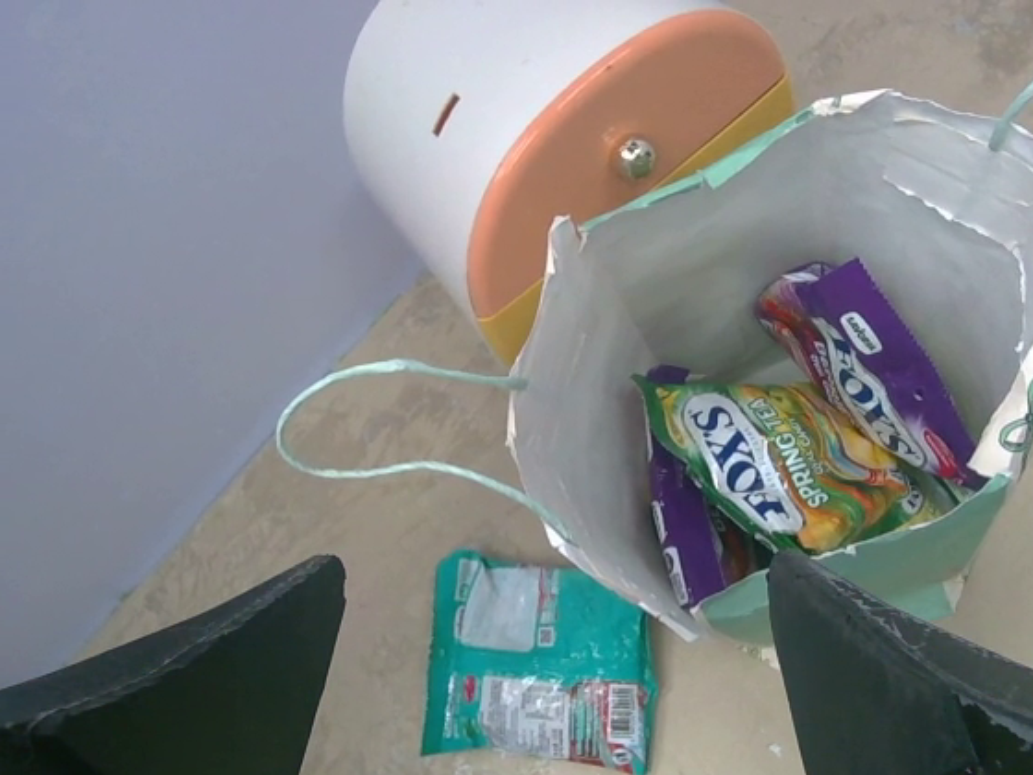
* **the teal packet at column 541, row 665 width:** 15.1 centimeters
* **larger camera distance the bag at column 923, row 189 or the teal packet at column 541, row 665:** the teal packet
